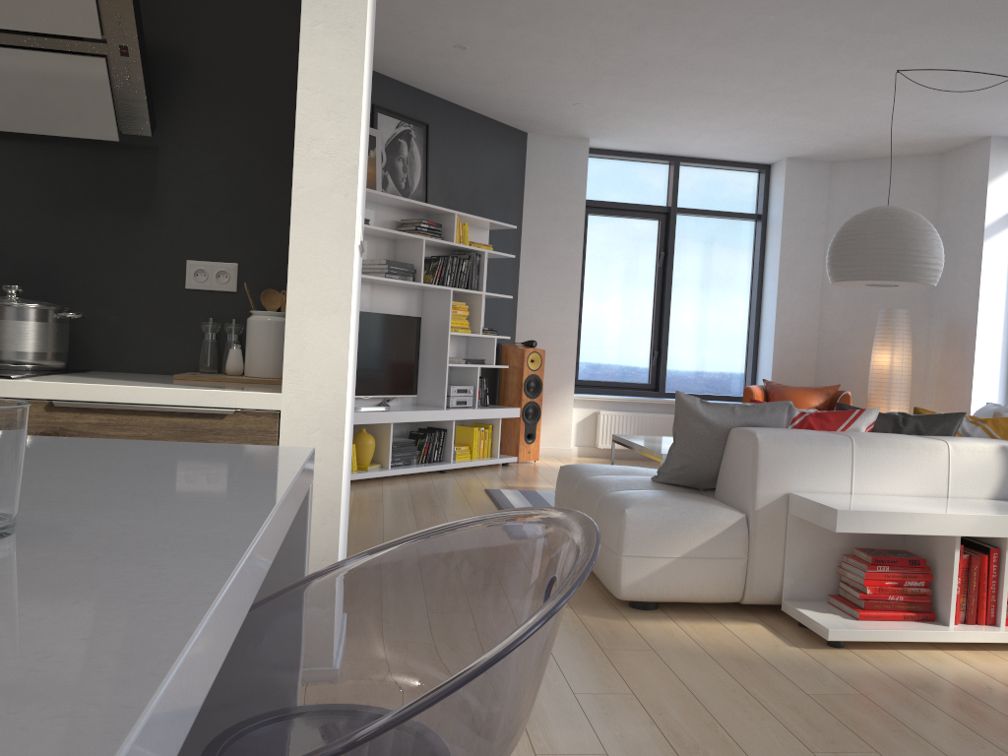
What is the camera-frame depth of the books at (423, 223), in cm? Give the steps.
Opposite edges: (399, 220), (441, 224)
Physical size across the line of sight ≈ 32.8 cm
Size in the image = √((441 - 399)² + (224 - 220)²) = 42 px
Focal length ≈ 870 px
Depth = focal length · physical size / size in the image = 870 · 32.8 / 42 = 679.4 cm
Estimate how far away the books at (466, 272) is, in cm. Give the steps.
Opposite edges: (470, 253), (470, 289)
Physical size across the line of sight ≈ 29.6 cm
Size in the image = 289 - 253 = 36 px
Depth = focal length · physical size / size in the image = 870 · 29.6 / 36 = 715.3 cm
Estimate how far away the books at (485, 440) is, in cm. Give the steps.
Opposite edges: (483, 423), (482, 458)
Physical size across the line of sight ≈ 29.3 cm
Size in the image = √((483 - 482)² + (458 - 423)²) = 35 px
Depth = focal length · physical size / size in the image = 870 · 29.3 / 35 = 728.3 cm
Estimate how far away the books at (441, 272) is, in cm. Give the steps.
Opposite edges: (442, 255), (440, 285)
Physical size across the line of sight ≈ 23.7 cm
Size in the image = √((442 - 440)² + (285 - 255)²) = 30 px
Depth = focal length · physical size / size in the image = 870 · 23.7 / 30 = 687.3 cm
